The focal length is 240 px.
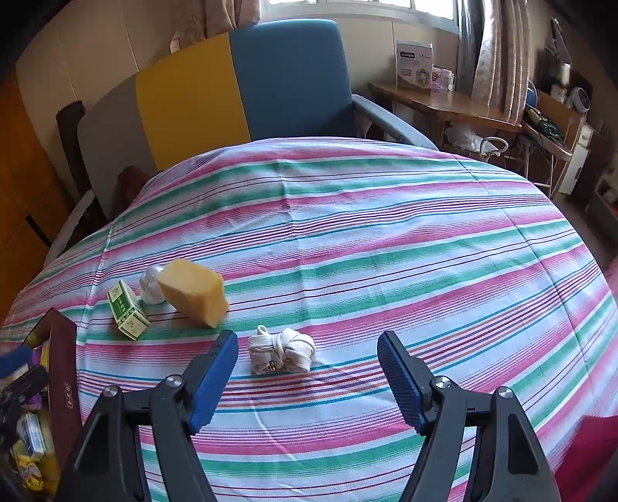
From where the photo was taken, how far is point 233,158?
31.8 cm

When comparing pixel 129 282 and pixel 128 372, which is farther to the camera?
pixel 129 282

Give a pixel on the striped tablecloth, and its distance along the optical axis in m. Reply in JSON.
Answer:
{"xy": [386, 239], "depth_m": 0.261}

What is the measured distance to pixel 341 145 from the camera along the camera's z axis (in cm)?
34.9

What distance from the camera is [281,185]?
316mm

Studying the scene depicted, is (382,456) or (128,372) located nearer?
(382,456)

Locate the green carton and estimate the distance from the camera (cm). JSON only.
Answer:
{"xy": [127, 311], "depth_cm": 20.5}

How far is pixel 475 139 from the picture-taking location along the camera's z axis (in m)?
0.62

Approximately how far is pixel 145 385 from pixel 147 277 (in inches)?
4.62

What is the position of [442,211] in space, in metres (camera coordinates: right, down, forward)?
(0.184, -0.080, 0.281)

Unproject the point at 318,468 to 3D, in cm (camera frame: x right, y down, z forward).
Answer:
(0.8, 15.2, 13.4)

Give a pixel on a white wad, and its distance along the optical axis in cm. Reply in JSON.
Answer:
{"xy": [150, 286], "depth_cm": 21.7}

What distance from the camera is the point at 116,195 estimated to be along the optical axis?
2.392 ft

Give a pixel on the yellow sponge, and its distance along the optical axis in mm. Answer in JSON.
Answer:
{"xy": [193, 292], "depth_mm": 186}

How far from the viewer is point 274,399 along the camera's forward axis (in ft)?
0.58

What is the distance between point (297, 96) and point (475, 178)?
61.6 cm

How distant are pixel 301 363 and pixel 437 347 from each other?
4.82 inches

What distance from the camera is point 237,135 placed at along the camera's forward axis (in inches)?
27.49

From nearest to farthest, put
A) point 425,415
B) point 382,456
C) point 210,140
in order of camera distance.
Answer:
point 425,415 < point 382,456 < point 210,140

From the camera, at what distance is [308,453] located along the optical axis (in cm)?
14.4

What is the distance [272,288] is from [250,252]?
59 millimetres
